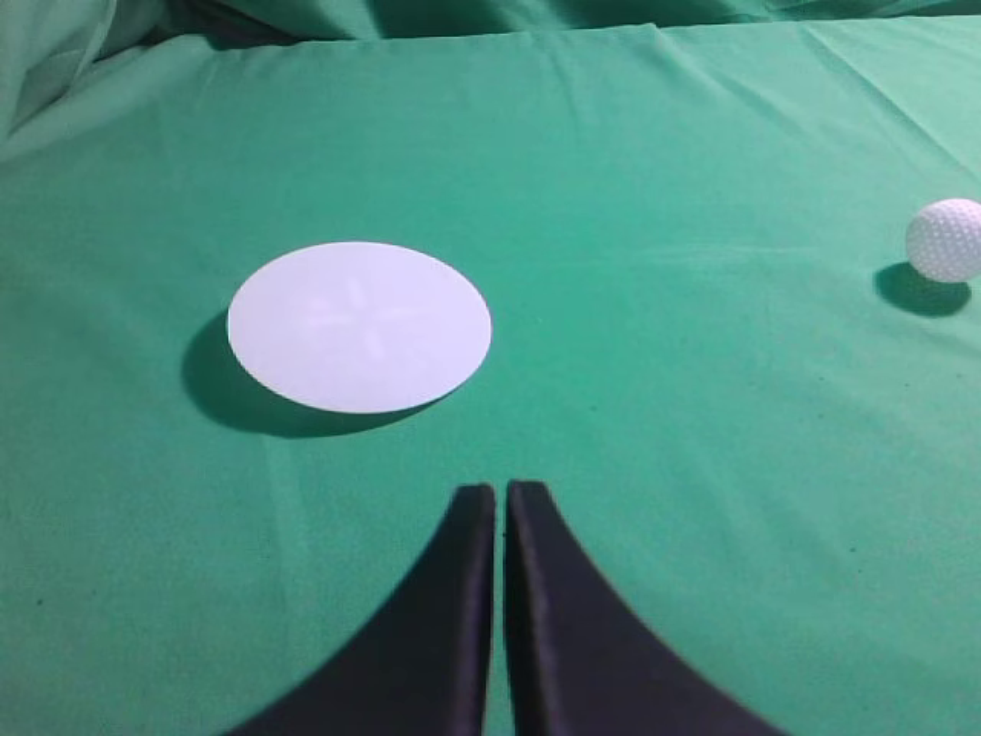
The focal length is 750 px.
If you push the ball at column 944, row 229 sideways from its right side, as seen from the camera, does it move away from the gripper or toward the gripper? toward the gripper
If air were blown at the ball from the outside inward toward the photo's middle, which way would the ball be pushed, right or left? left
